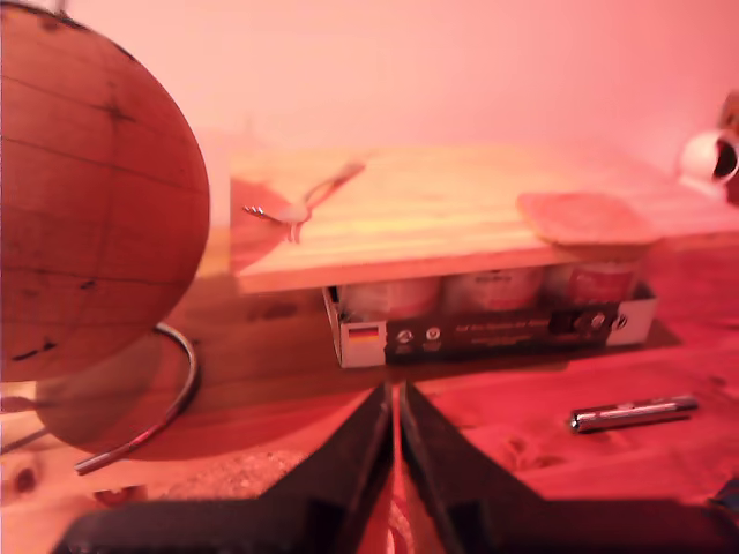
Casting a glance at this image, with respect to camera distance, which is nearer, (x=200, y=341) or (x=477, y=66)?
(x=200, y=341)

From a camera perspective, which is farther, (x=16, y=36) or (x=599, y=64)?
(x=599, y=64)

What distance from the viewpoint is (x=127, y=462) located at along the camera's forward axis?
39.8 centimetres

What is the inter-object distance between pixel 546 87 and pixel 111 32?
58.4 cm

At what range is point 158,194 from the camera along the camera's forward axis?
345 mm

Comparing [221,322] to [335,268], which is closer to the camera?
[335,268]

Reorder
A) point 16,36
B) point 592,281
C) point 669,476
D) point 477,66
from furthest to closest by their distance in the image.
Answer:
point 477,66
point 592,281
point 669,476
point 16,36

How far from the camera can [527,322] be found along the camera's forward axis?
49.6 cm

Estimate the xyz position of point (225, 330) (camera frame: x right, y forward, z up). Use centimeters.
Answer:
(-16.3, 54.4, -4.5)

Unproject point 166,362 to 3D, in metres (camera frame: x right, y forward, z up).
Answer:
(-0.205, 0.497, -0.072)

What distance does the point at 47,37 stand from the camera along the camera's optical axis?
0.308m

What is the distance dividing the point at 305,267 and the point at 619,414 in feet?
0.935

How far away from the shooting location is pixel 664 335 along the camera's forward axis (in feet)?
1.832

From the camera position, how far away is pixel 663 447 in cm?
42.0

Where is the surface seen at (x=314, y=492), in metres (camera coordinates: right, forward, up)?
(-0.011, 0.081, -0.032)

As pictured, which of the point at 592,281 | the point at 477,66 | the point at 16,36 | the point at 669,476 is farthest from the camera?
the point at 477,66

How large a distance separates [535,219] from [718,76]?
645mm

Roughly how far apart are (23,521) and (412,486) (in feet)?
1.218

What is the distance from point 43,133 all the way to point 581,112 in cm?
74.8

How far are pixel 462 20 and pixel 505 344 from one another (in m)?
0.452

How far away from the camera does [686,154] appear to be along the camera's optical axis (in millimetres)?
875

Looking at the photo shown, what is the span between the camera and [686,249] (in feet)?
1.476

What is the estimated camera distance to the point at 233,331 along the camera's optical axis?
54.3 centimetres
